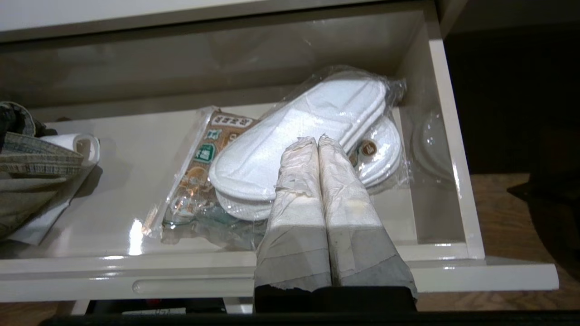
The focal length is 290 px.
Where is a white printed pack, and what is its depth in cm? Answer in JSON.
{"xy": [339, 107], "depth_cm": 35.7}
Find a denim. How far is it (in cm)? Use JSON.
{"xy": [39, 164], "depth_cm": 40.4}
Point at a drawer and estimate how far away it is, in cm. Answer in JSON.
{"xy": [123, 80], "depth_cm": 45.7}
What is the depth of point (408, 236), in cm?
42.3
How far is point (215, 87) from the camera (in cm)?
48.2
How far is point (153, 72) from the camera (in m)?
0.439
